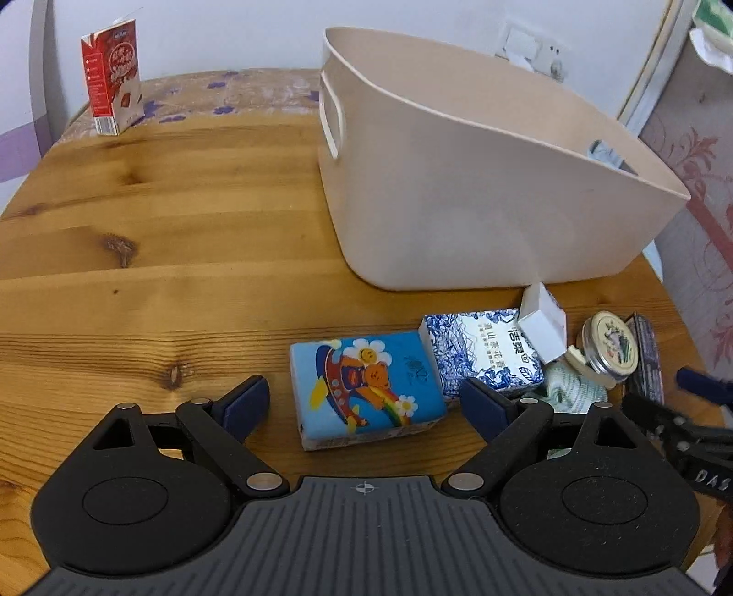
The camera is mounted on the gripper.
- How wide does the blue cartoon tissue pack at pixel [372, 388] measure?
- 0.063 m
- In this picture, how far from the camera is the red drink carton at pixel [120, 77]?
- 0.233 m
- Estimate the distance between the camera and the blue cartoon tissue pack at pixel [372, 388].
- 0.143 m
